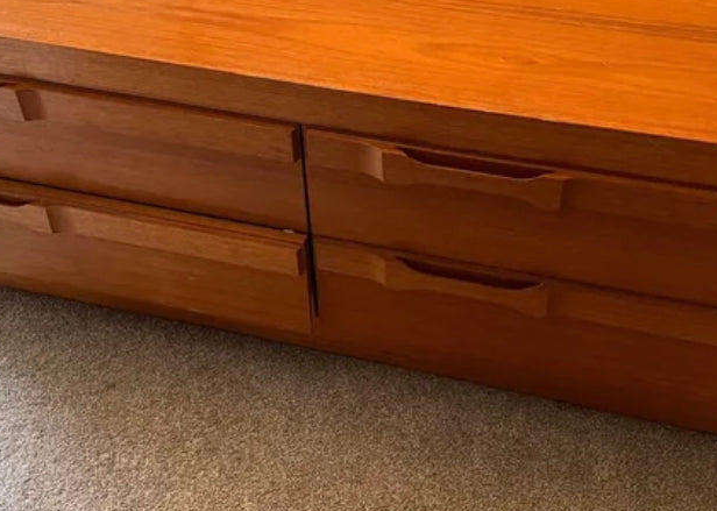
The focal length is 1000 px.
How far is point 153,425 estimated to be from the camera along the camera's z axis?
130 cm

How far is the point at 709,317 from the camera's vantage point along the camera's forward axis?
3.58ft

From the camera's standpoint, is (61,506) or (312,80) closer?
(312,80)

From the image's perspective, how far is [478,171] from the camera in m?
1.03

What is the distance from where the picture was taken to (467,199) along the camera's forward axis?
107 cm

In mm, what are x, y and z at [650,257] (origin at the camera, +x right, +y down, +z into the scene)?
(312, 2, 1059)

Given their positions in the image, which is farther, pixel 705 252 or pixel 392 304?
pixel 392 304

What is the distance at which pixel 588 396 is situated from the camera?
1253 millimetres

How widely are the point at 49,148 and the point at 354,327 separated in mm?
437

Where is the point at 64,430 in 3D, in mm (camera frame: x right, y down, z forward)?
(-376, 223, 1302)

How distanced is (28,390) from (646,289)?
2.66 ft

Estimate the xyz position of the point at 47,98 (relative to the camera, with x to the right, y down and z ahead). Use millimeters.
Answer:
(-359, -182, 1154)

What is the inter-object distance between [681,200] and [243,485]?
24.4 inches

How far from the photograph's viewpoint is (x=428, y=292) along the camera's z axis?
3.90 ft

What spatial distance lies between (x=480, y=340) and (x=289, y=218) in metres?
0.28

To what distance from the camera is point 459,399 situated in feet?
4.29

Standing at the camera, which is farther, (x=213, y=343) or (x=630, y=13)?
(x=213, y=343)

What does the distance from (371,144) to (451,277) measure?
0.67 feet

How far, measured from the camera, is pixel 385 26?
43.6 inches

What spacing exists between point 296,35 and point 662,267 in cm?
47

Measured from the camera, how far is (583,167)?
100cm
